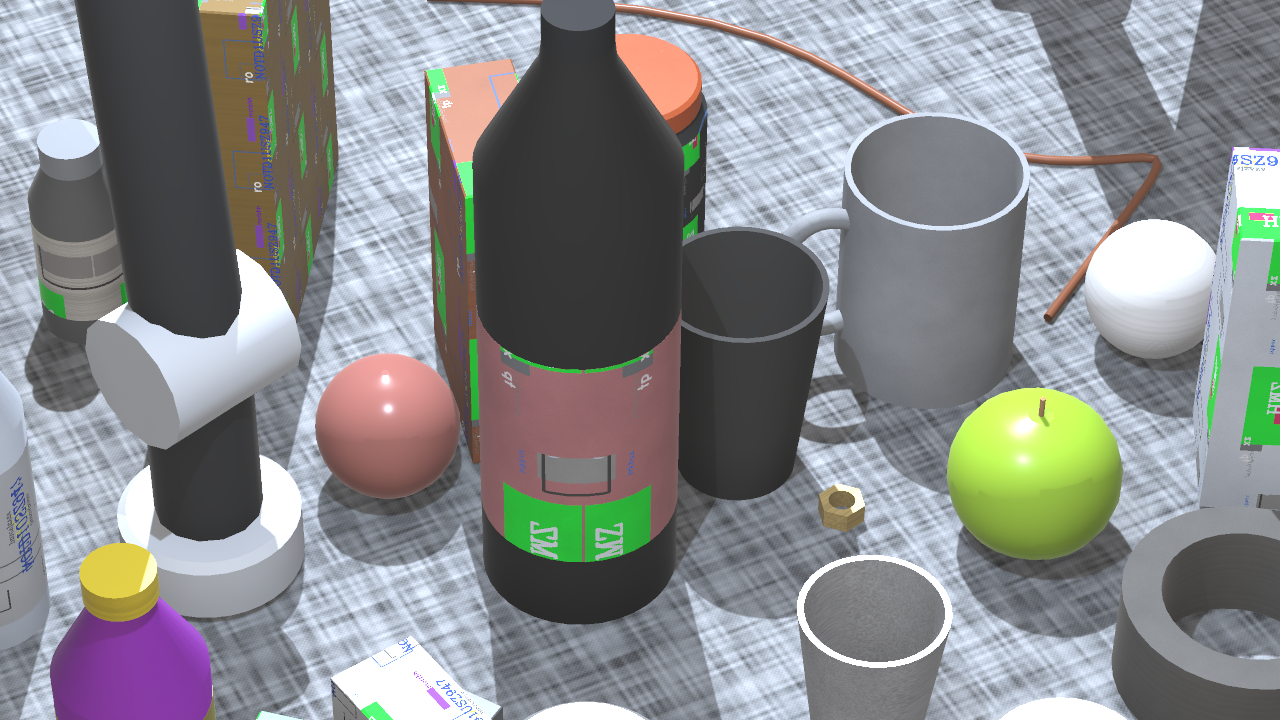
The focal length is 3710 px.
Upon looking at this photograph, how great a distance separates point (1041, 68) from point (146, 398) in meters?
0.593

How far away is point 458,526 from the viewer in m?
1.706

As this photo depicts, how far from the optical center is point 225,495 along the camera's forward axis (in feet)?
5.358

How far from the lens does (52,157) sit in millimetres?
1728

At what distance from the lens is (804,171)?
1897mm

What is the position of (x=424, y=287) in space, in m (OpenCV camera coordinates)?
(-0.106, -0.036, 1.828)

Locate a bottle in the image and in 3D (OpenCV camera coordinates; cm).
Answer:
(74,231), at (-26.6, -6.0, 174.7)

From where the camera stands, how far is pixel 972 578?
168.4 cm

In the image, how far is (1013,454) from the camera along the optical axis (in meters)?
1.647

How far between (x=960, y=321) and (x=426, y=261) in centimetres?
28.0

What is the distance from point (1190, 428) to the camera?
5.769ft

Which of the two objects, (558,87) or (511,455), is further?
(511,455)

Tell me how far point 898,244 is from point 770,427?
104mm

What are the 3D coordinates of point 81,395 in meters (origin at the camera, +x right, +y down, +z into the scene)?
(-0.266, 0.017, 1.769)

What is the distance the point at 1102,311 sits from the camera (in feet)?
5.791

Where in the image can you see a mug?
(920, 280)

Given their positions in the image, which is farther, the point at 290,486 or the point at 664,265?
the point at 290,486

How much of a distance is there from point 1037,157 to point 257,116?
0.435 metres

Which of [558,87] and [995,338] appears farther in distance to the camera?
[995,338]
